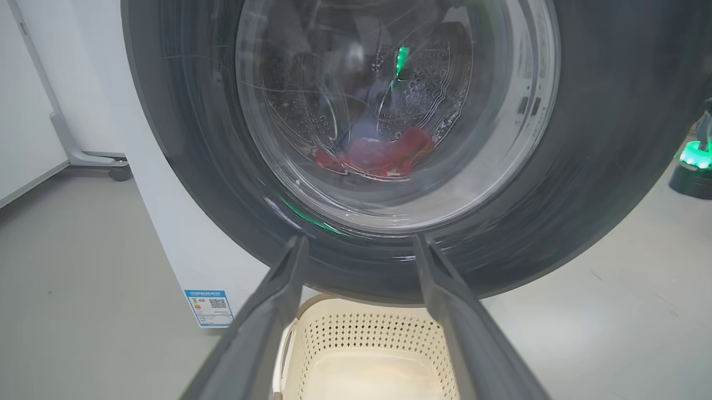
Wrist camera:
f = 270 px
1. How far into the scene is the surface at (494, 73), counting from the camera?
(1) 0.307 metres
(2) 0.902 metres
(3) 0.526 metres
(1)
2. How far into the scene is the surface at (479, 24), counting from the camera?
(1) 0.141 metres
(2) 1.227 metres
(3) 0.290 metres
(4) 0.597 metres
(3)
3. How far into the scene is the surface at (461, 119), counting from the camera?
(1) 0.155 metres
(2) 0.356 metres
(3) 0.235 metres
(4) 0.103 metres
(2)
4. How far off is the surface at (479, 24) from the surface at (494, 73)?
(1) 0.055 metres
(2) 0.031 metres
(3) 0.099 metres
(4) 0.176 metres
(1)
